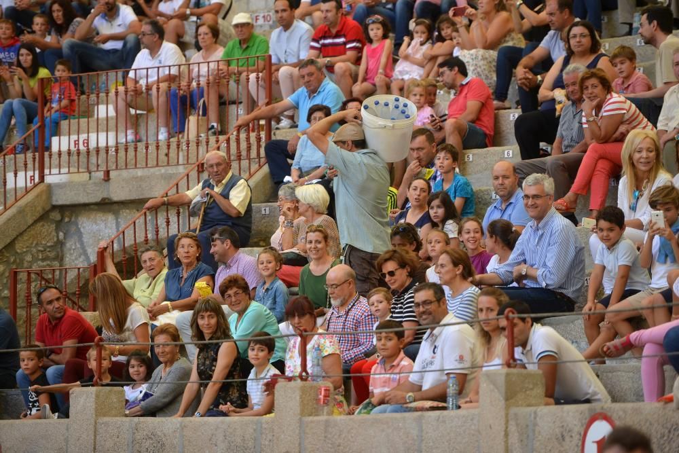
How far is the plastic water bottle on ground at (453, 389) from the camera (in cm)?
1332.8
